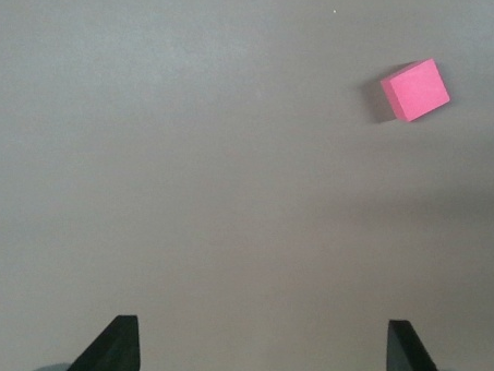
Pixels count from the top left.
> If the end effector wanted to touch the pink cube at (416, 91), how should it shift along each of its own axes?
right: 16.8 cm, up: 14.6 cm and forward: 38.2 cm
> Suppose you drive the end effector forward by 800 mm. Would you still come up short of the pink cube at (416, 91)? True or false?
false
